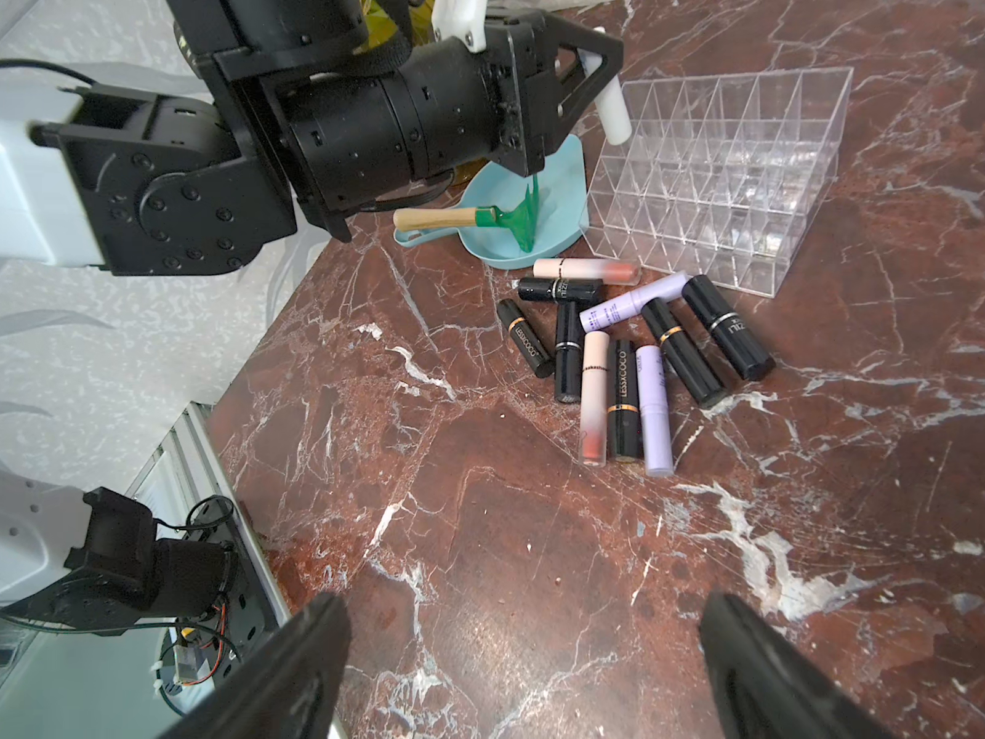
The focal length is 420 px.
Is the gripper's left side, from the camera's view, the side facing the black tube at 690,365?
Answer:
no
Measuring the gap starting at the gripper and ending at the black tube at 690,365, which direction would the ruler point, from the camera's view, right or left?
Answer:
right
